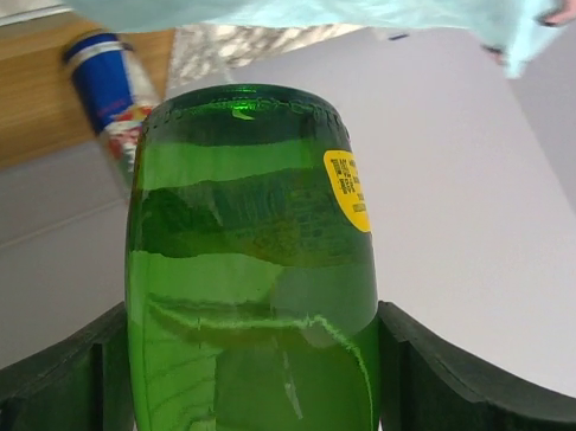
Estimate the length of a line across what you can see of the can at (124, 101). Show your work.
Actual size ≈ 5.1 cm
Opposite edges: (87, 120), (153, 87)
Size in pixels = √((153 − 87)² + (120 − 87)²) = 74 px
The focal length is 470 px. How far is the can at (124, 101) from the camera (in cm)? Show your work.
Depth = focal length × actual size ÷ size in pixels = 470 × 5.1 ÷ 74 = 32.4 cm
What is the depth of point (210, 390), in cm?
10.0
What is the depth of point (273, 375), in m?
0.100
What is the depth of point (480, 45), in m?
0.628
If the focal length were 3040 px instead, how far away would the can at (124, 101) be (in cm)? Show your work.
Depth = focal length × actual size ÷ size in pixels = 3040 × 5.1 ÷ 74 = 209.5 cm
